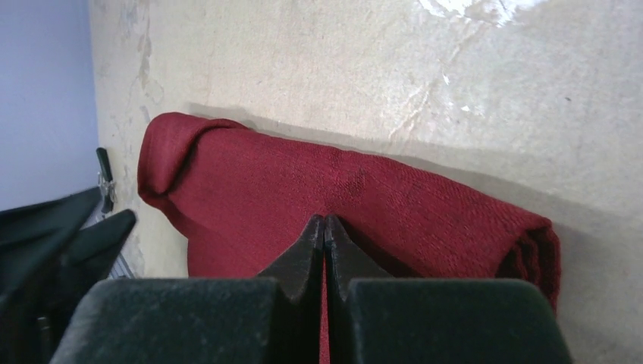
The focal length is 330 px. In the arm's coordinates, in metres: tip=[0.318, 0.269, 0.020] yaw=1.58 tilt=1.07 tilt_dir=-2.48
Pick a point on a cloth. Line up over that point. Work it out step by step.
Cloth: at (237, 183)
Where the gripper would land: (338, 218)
Error right in the picture: about -0.067 m
Error up in the picture: about 0.013 m
Picture right, in the arm's axes = (cos(yaw), sin(yaw)) = (cos(1.58), sin(1.58)) = (-0.009, 1.000)
Picture up, in the arm's axes = (-sin(yaw), cos(yaw)) = (-1.000, -0.009)
Move = error right * picture right + error up * picture up = -0.067 * (-0.009, 1.000) + 0.013 * (-1.000, -0.009) = (-0.012, -0.067) m
Goal = tip + move = (0.318, 0.269) + (-0.012, -0.067) = (0.306, 0.202) m
Length of the move = sqrt((-0.012)^2 + (-0.067)^2) = 0.068 m
Already lined up (within 0.02 m)? 0.068 >= 0.02, so no
